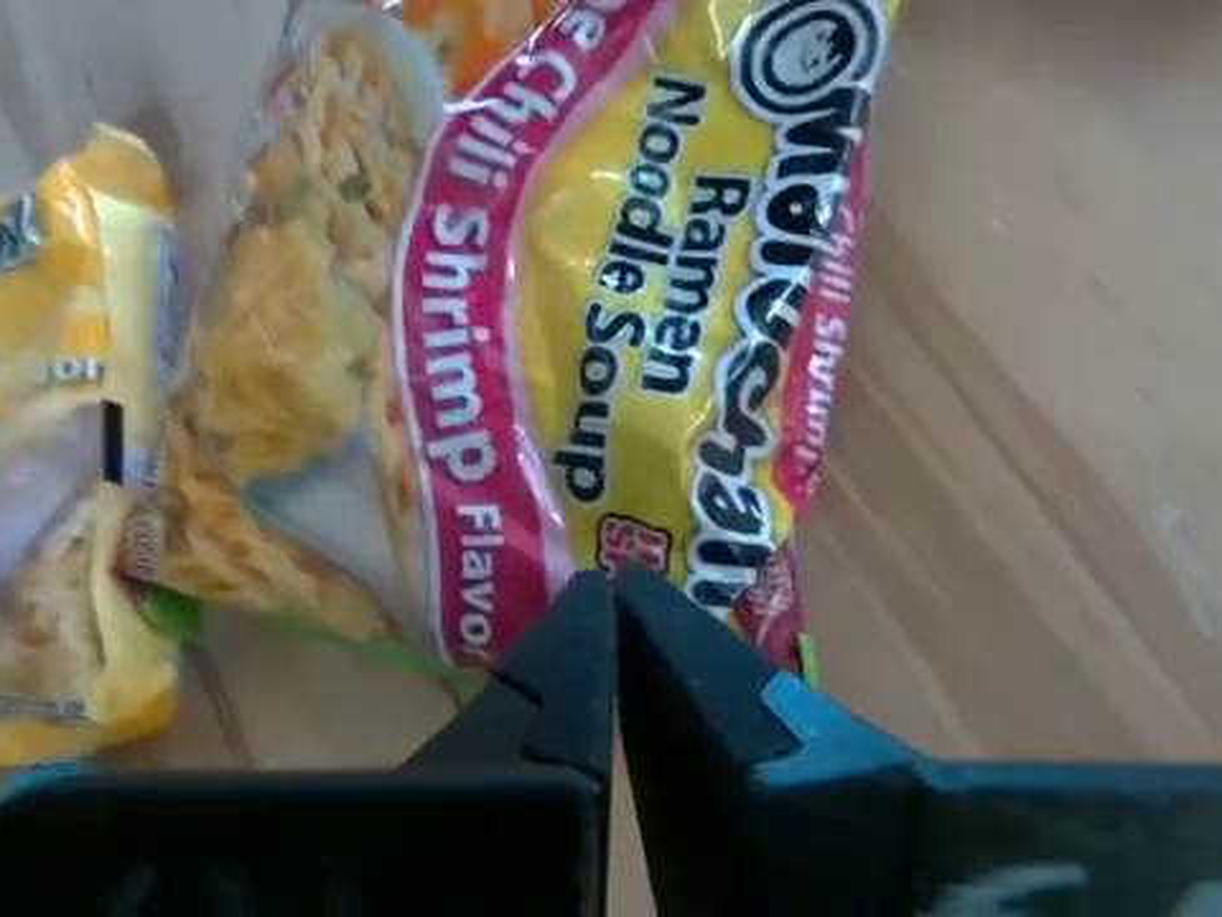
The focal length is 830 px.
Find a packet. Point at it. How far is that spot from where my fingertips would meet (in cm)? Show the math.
Where the fingertips would meet: pixel (621, 599), depth ≈ 10.9 cm
Packet: pixel (505, 370), depth ≈ 11.4 cm
Ahead = object depth - fingertip depth = 11.4 - 10.9 = 0.5 cm
Right of the fingertips ≈ -1.5 cm
Down from the fingertips ≈ -3.1 cm
Straight-line distance = sqrt(ahead^2 + right^2 + down^2) = sqrt(0.5^2 + (-1.5)^2 + (-3.1)^2) = 3.5 cm
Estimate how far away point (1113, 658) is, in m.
0.12
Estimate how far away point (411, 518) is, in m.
0.12
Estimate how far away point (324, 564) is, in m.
0.12
